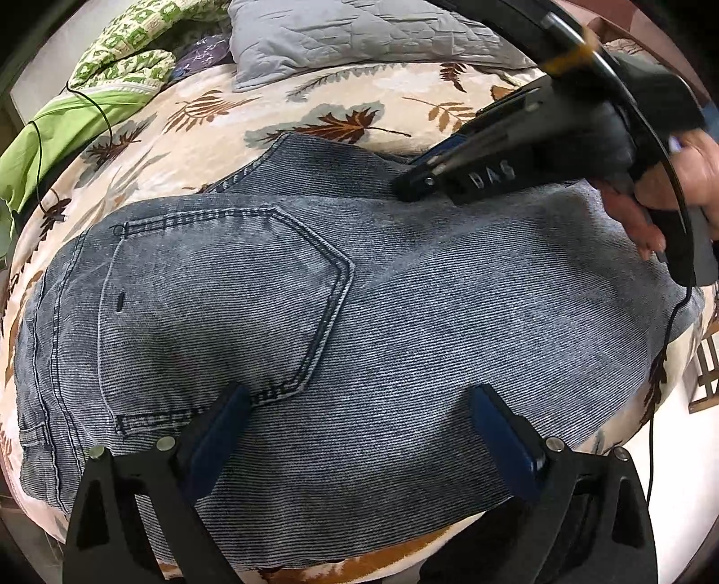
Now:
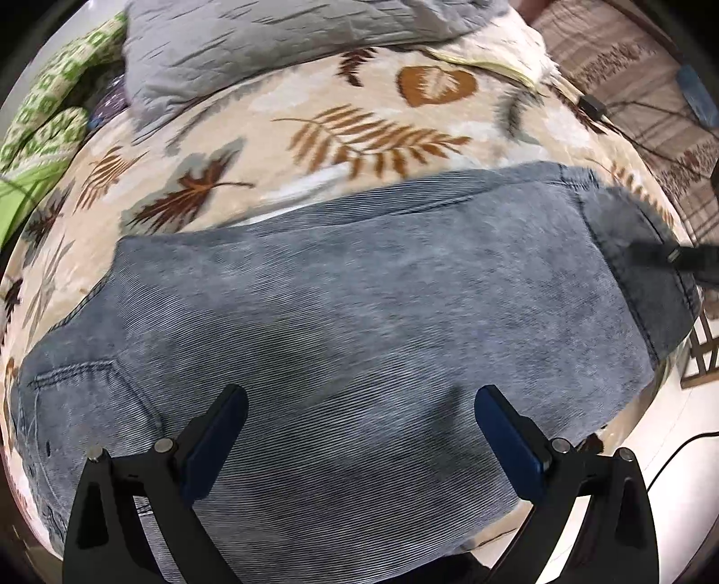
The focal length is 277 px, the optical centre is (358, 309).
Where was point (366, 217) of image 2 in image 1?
hidden
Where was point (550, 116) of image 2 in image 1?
hidden
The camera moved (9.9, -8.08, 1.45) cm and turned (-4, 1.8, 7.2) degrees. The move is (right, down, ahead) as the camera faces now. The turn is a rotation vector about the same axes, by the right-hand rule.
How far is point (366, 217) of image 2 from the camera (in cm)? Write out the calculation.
In image 1: hidden, so can't triangulate
Depth by eye ≈ 15.9 cm
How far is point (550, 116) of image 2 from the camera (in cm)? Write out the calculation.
In image 1: hidden, so can't triangulate
Depth by eye ≈ 21.8 cm
